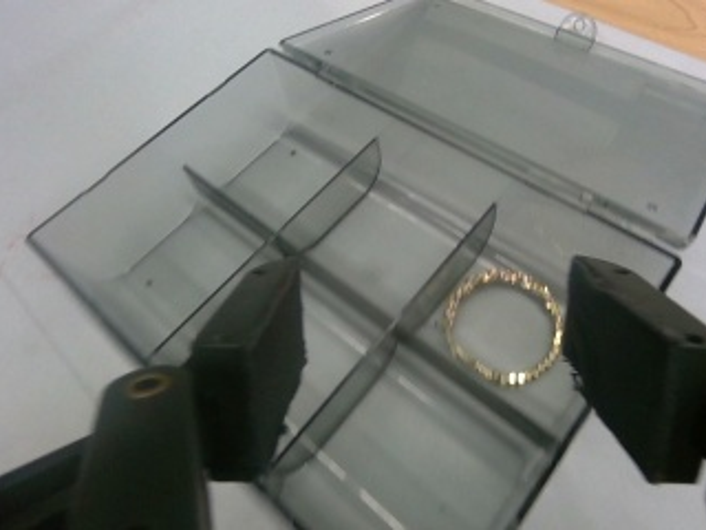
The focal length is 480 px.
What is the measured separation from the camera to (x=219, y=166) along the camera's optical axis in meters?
0.23

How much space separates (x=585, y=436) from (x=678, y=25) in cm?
26.1

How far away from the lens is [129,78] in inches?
11.41

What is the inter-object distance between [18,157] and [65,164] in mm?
30

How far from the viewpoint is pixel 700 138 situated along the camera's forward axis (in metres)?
0.20

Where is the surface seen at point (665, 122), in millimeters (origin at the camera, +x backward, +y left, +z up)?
(-209, -144, 66)

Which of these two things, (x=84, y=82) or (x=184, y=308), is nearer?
(x=184, y=308)

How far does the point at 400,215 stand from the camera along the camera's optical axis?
20.6 centimetres

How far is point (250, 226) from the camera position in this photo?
0.20 meters

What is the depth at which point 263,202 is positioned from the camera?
22.6 cm

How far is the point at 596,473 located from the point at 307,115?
0.20 meters

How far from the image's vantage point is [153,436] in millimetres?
59

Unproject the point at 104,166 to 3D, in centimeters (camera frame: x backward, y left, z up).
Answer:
(-25.7, 12.7, 5.1)

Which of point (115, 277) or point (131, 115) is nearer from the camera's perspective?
point (115, 277)

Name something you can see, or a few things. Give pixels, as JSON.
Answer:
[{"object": "gold ring-shaped chain", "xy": [504, 330]}, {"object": "clear grey compartment box", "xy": [259, 210]}]

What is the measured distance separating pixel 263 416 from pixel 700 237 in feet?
0.62

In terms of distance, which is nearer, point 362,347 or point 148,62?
point 362,347

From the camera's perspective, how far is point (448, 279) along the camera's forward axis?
6.86 inches
